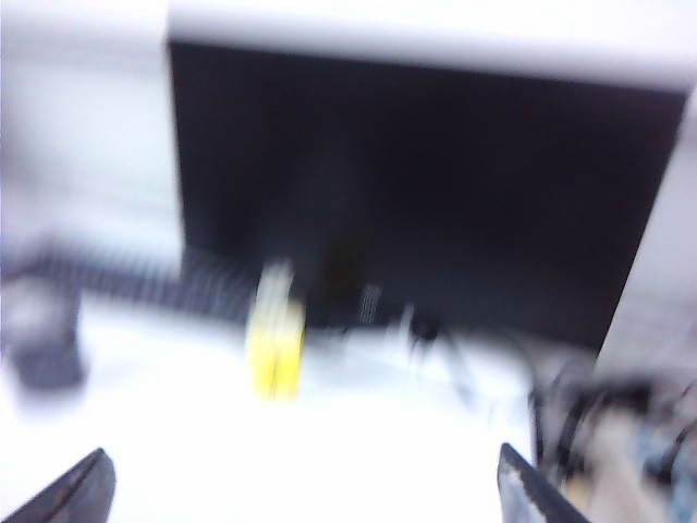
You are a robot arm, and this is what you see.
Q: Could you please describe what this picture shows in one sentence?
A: It is a blurry view of a white surface with a yellow and white object standing on it, a large dark screen behind it, some dark clutter at the right, and the tips of a gripper at the bottom edge.
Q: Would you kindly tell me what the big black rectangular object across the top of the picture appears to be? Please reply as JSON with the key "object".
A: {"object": "screen"}
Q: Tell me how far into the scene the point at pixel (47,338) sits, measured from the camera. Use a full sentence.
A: Along the camera's viewing axis, the point at pixel (47,338) is 55.9 cm out.
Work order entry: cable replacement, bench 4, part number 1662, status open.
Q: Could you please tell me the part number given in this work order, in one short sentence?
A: The part number is 1662.
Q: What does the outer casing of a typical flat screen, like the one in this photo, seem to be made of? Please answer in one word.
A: Plastic
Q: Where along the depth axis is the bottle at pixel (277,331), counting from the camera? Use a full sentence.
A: The camera is separated from the bottle at pixel (277,331) by 51.8 cm.
